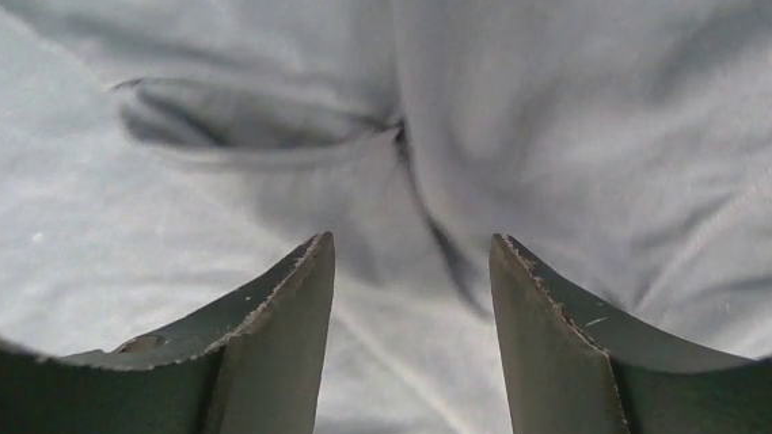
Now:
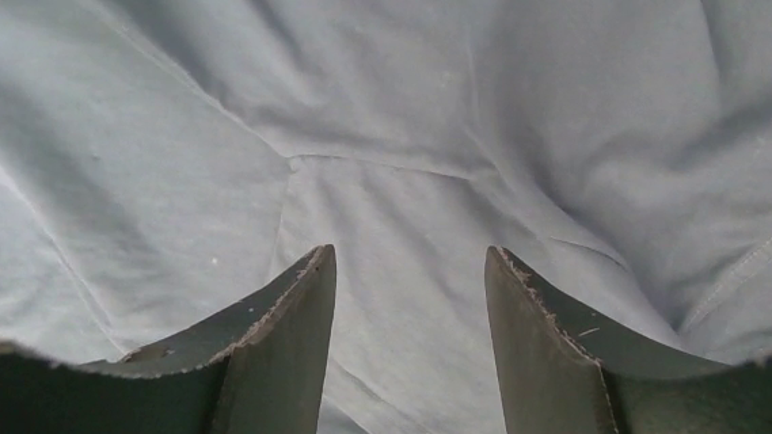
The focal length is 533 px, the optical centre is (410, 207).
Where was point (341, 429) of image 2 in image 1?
hidden
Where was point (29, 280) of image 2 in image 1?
out of view
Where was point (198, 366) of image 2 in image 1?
on the gripper
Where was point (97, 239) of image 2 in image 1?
out of view
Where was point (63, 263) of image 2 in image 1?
out of view
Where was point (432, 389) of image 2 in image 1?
hidden
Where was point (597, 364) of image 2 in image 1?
on the gripper
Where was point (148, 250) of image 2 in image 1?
out of view
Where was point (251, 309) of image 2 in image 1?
on the gripper
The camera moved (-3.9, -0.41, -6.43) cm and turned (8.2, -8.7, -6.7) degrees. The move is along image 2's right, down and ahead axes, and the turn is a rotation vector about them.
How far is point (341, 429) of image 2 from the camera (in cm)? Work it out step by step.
In image 1: hidden, so can't triangulate
Depth by eye ≈ 31.7 cm
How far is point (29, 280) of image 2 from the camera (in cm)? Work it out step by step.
In image 1: out of view, so can't triangulate
Depth by eye ≈ 35.0 cm
